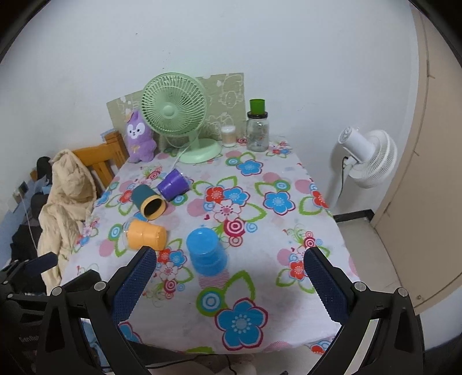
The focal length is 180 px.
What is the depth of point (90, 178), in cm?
75.2
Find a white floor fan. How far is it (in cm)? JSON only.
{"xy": [367, 157], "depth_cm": 57.5}
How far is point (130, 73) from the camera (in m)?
0.508
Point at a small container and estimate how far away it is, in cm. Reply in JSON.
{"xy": [228, 135], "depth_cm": 65.4}
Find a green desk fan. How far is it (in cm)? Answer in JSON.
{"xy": [176, 115], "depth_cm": 46.0}
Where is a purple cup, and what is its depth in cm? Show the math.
Location: (173, 185)
Endpoints: (163, 197), (184, 176)
Apparent size = sqrt((184 - 163)**2 + (197 - 176)**2) = 30 px
Real size ~ 7.7 cm
Distance = focal length * real size / apparent size = 180 * 7.7 / 30 = 46.2 cm
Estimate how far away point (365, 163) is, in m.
0.584
